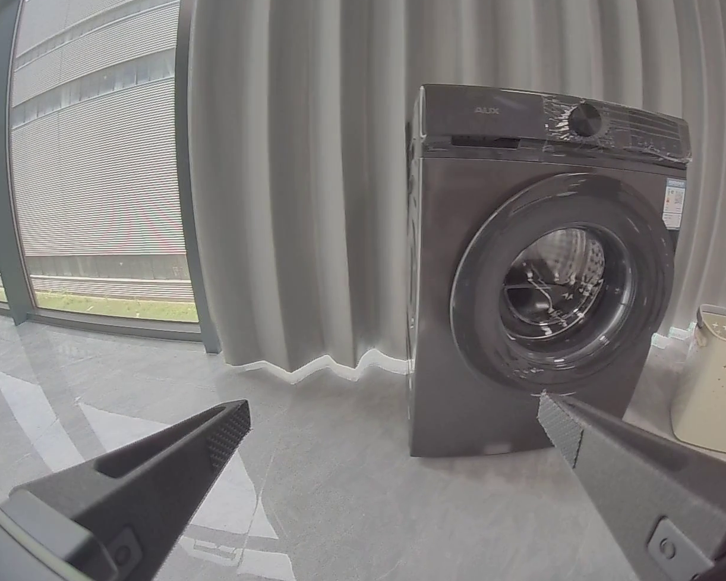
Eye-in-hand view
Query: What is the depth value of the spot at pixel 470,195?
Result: Its depth is about 48.5 cm.
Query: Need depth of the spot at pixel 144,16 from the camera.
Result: Roughly 83.5 cm.
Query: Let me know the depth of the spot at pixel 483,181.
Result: The depth is 47.2 cm.
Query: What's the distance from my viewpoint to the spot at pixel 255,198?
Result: 88.4 cm or so.
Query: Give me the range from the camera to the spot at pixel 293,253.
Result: 94.7 cm or so.
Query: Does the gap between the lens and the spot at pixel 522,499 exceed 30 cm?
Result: Yes.
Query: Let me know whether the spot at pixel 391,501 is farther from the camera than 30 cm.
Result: Yes.
